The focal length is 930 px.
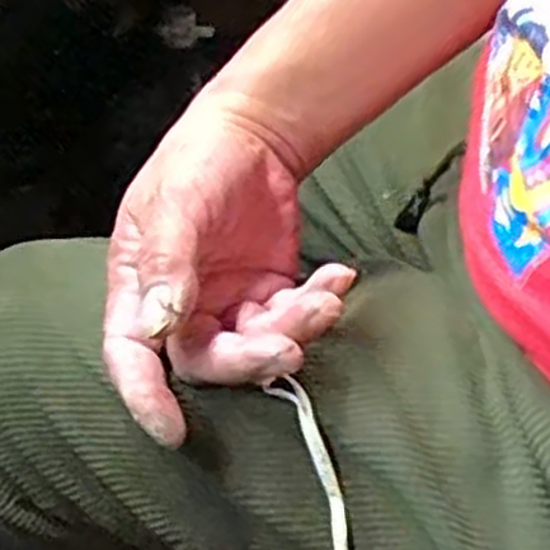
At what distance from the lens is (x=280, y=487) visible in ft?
1.233

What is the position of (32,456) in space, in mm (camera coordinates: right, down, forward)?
(-109, 82, 411)

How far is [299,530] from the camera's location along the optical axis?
1.232ft

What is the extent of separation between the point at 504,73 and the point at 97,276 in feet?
0.666

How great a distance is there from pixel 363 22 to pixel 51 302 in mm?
189

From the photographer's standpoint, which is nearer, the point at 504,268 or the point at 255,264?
the point at 504,268

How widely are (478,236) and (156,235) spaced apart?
13.0cm

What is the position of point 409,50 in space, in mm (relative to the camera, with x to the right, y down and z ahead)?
(59, -101, 429)

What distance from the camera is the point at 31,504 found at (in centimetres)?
43.1

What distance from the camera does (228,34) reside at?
3.342ft

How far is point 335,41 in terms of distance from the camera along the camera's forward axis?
422mm

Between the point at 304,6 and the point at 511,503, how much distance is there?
0.750 feet

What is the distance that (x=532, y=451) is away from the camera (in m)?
0.358

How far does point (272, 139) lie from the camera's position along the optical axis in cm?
41.8

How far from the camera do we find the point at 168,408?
355mm

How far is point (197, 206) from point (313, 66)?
0.095 meters

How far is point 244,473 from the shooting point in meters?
0.375

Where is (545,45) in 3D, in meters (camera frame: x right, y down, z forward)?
(0.091, -0.079, 0.337)
